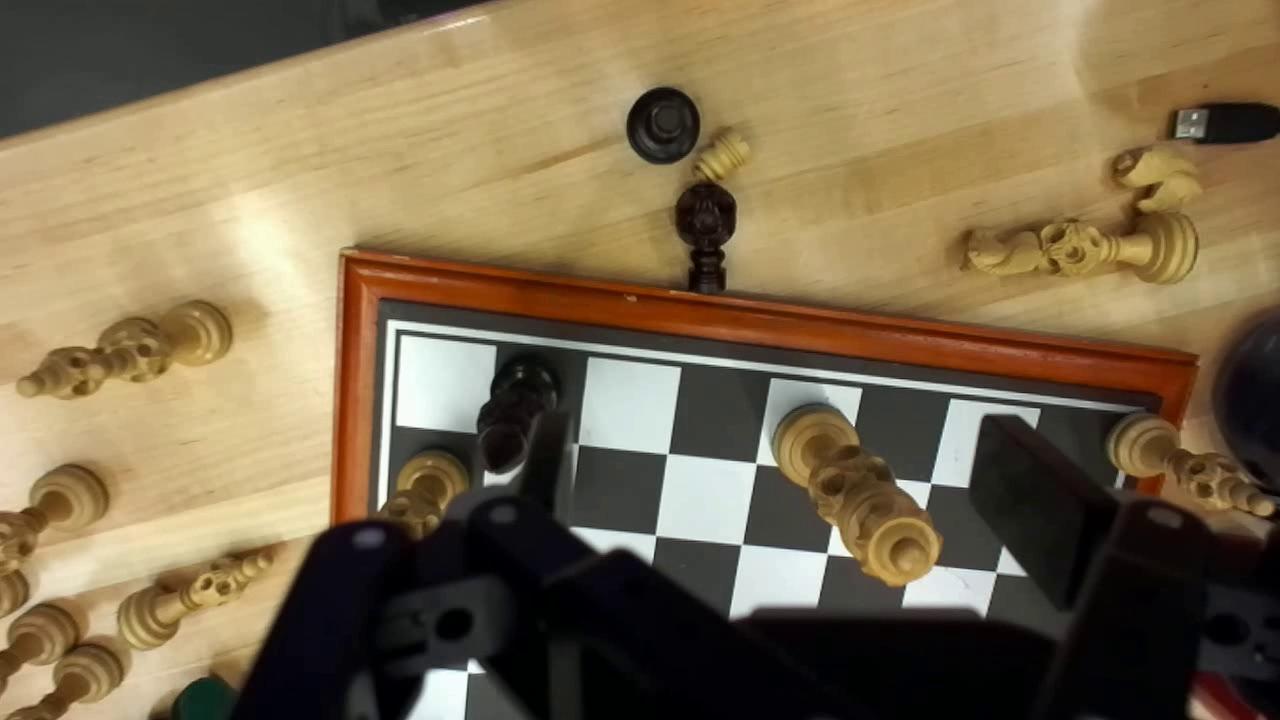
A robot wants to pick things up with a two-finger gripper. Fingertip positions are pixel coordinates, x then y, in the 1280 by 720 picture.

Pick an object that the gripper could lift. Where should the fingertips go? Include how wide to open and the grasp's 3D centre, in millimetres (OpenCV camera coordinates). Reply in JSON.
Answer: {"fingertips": [[189, 546], [227, 615]], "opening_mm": 38, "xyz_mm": [-205, 105, 349]}

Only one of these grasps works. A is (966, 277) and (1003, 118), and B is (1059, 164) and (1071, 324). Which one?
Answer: B

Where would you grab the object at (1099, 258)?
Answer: [[1059, 297], [1077, 194]]

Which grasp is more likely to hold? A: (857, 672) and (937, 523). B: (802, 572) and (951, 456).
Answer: B

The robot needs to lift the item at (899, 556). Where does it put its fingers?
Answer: [[810, 549], [932, 470]]

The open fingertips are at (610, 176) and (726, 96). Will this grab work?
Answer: Yes

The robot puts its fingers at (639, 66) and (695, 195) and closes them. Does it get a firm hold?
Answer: No

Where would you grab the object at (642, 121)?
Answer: [[603, 159], [723, 100]]

